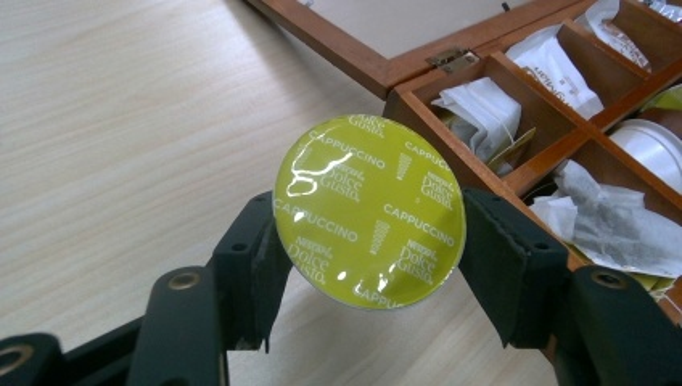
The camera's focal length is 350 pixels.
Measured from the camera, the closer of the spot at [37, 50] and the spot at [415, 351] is the spot at [415, 351].
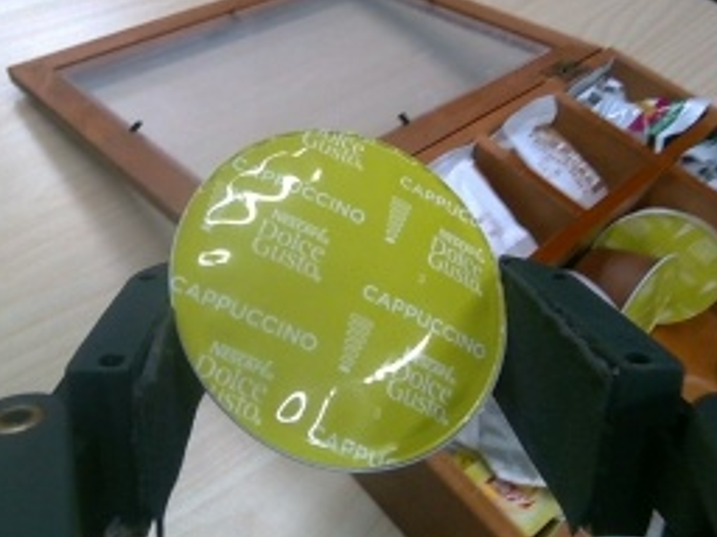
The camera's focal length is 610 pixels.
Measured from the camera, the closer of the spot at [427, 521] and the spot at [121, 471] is the spot at [121, 471].
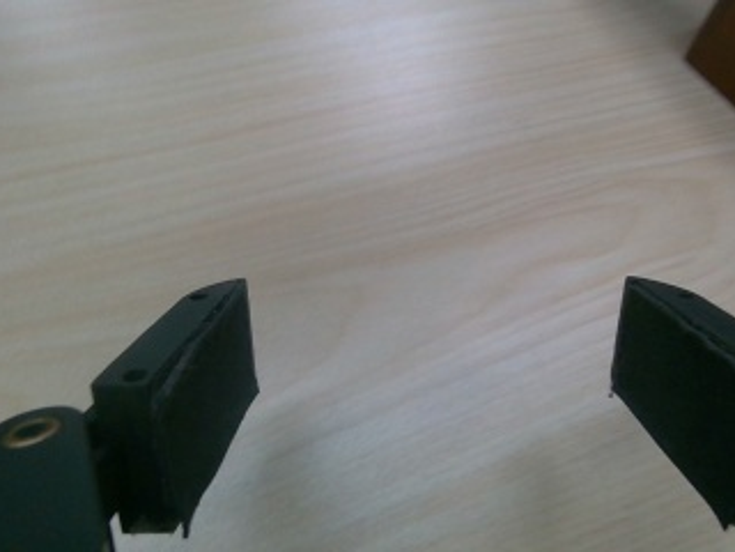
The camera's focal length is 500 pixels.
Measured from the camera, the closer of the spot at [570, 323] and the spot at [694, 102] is the spot at [570, 323].
